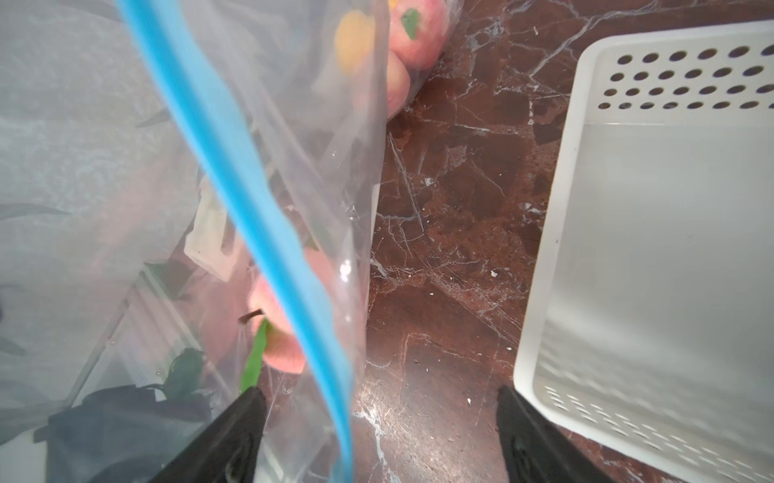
Operator: What lateral direction should the gripper take to retreat from the peach at [417, 17]?
Robot: left
Operator: If the gripper wants to steer clear of the white perforated basket at [646, 356], which way should it move laterally?
Robot: left
Operator: Where is the peach at [417, 17] vertically in the frame compared to the white perforated basket at [646, 356], up or down?
Robot: up
